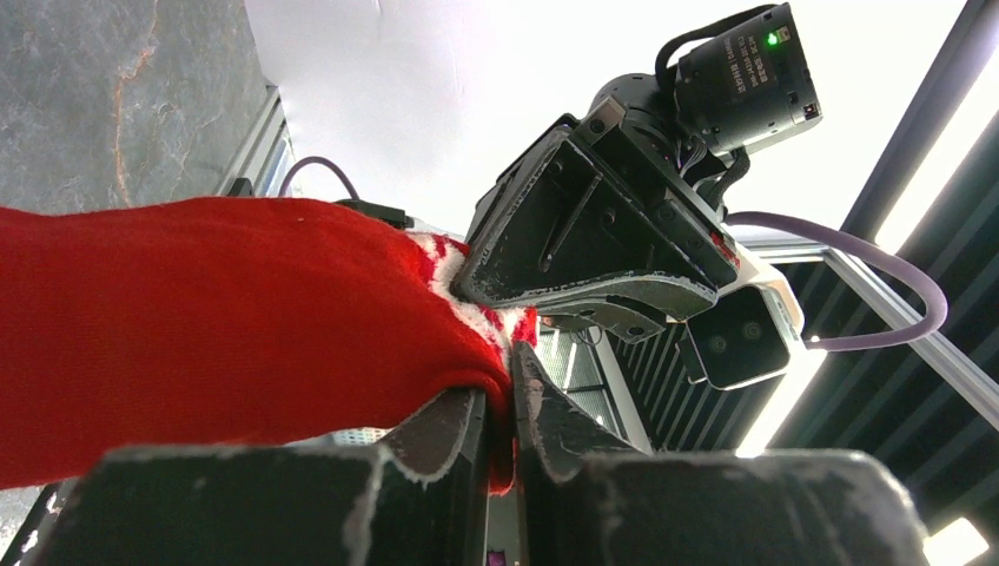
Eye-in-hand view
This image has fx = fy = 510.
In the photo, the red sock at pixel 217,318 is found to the left of the gripper.
